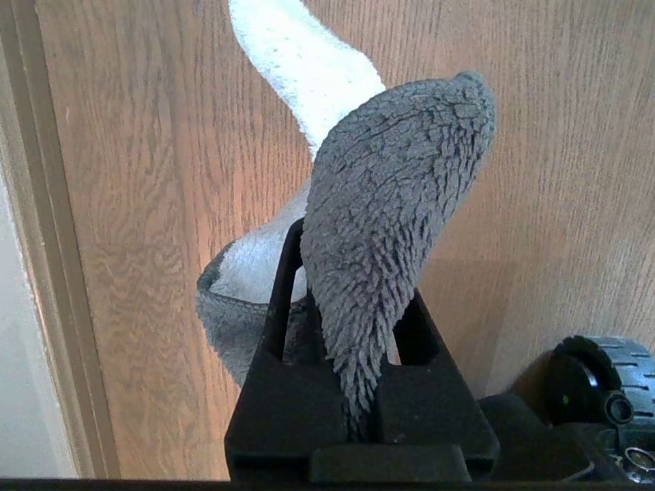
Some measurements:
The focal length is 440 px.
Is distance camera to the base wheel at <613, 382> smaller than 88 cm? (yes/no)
Yes
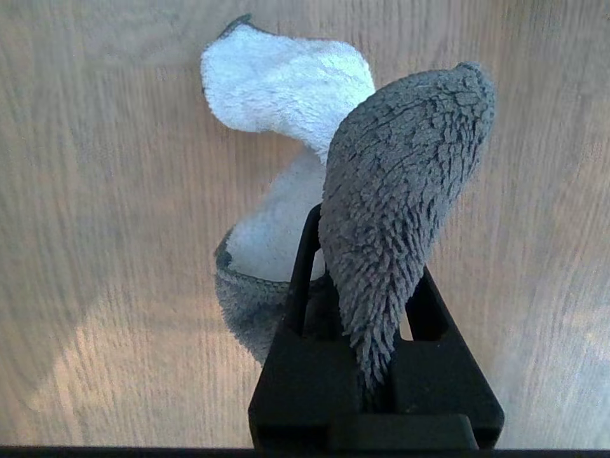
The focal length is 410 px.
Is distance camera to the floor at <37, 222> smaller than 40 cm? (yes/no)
Yes
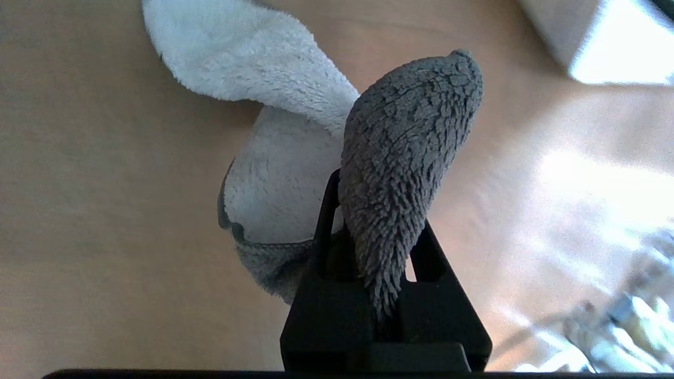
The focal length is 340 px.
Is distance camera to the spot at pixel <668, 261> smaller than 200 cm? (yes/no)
Yes
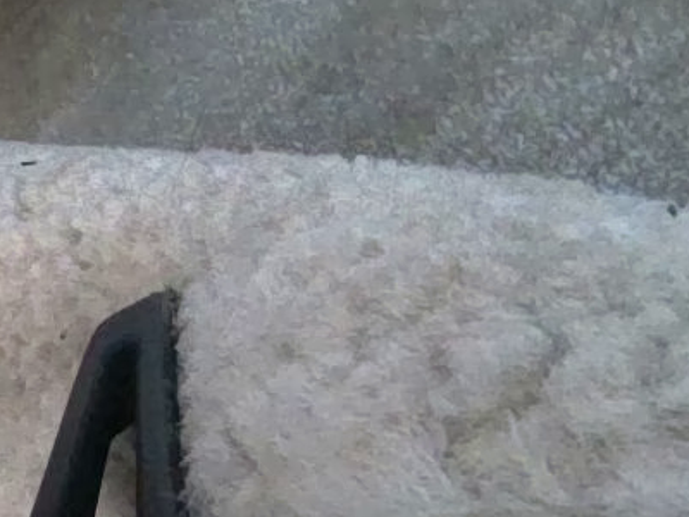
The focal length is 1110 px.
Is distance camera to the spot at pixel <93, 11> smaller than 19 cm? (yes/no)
No
